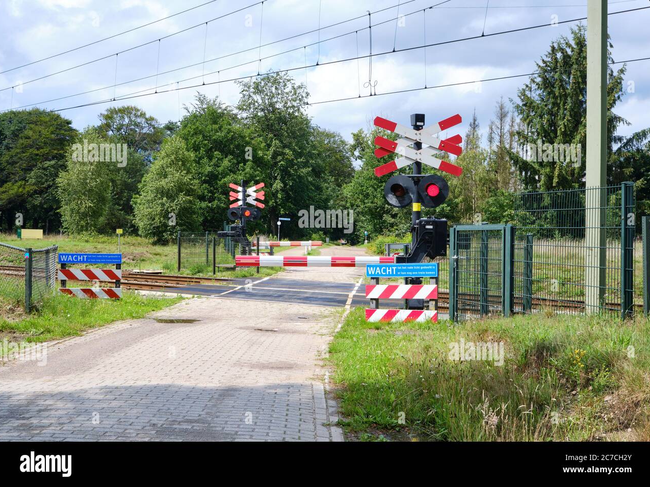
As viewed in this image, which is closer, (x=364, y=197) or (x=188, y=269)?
(x=188, y=269)

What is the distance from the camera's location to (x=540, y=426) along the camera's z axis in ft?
17.2

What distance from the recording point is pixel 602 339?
6855 millimetres

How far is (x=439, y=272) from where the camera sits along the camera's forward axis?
12512 millimetres

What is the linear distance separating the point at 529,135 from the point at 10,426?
147 feet

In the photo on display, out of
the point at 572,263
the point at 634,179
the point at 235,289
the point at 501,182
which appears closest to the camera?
the point at 572,263

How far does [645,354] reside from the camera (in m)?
6.04

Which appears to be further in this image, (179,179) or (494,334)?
(179,179)

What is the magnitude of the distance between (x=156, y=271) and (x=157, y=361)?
18558 mm

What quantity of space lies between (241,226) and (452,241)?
17.6 meters

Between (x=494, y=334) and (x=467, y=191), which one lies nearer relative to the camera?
(x=494, y=334)

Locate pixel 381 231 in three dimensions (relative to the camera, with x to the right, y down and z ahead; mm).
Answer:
(5518, -1180, 55899)

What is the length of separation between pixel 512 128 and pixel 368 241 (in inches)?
747

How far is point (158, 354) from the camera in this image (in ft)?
29.7

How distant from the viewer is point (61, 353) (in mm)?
9248

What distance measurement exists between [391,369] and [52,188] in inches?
2590

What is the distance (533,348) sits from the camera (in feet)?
23.0

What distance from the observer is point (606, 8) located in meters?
9.95

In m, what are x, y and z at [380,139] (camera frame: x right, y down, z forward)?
(1.10, -2.06, 11.25)

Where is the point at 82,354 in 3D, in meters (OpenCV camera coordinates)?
(-3.89, 1.78, 9.11)

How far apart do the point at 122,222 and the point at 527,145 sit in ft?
167

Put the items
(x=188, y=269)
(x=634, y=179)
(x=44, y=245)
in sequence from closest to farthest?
(x=188, y=269)
(x=44, y=245)
(x=634, y=179)

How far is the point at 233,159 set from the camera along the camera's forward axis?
2432 inches
